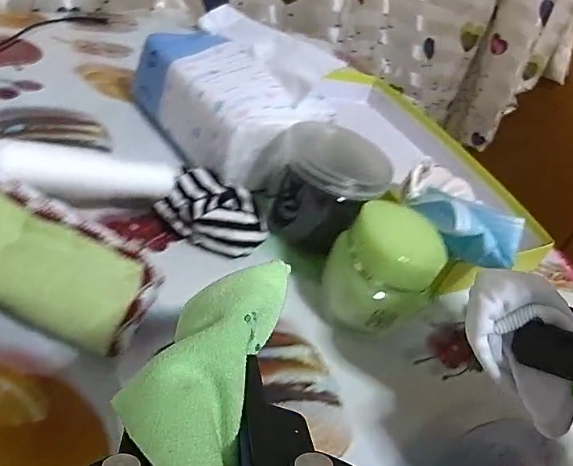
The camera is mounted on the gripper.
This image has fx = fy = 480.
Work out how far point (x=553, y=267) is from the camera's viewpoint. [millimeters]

411

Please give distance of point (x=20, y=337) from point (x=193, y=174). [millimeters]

138

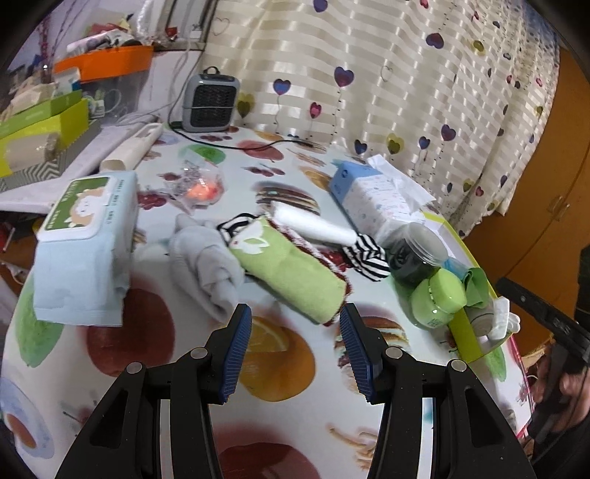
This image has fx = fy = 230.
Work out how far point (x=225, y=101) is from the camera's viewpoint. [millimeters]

388

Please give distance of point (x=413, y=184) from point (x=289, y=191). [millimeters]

191

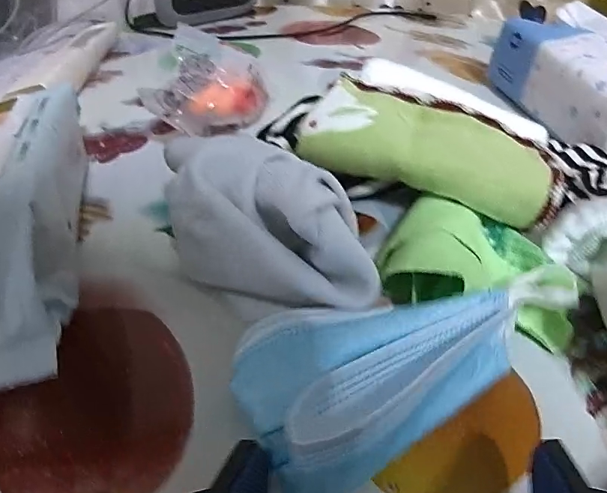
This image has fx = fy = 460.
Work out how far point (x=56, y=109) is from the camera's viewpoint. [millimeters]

184

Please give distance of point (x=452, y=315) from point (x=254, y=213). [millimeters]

67

